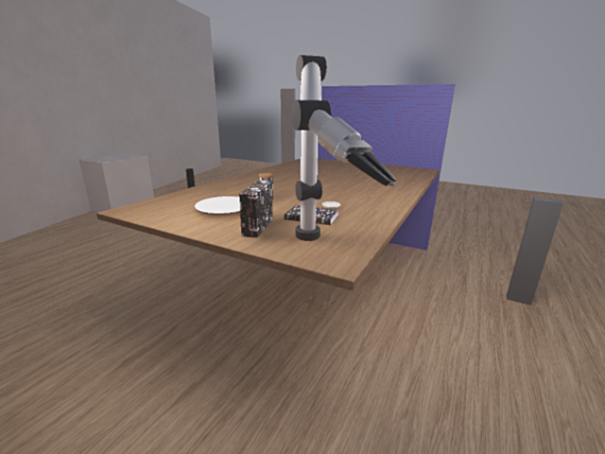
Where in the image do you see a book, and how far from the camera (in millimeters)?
[321,215], 1305 millimeters

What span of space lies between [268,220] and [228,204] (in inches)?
12.63

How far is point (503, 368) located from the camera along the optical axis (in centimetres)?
147.0

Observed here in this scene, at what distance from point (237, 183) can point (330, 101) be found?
126.6cm

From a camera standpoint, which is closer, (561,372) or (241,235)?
(241,235)

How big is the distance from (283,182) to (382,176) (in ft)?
4.55

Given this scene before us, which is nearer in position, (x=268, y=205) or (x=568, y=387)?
(x=268, y=205)

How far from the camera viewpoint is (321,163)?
104.08 inches

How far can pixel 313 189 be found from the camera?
1.06 metres

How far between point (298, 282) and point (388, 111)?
148.7 cm

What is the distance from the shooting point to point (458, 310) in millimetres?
1884

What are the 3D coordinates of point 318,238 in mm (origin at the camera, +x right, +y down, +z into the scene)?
(55, 42, 1128)

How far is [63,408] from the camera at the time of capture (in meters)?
1.25

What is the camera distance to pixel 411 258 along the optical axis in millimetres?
2524

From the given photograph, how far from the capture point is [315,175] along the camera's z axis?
105.6cm

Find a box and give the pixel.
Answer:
(255, 208)

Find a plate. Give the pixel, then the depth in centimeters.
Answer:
[219,205], 147.8 centimeters

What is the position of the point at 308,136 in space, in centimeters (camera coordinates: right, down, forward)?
(1.9, -28.4, 100.3)

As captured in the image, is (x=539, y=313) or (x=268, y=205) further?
(x=539, y=313)

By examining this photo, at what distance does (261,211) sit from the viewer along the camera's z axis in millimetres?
1157
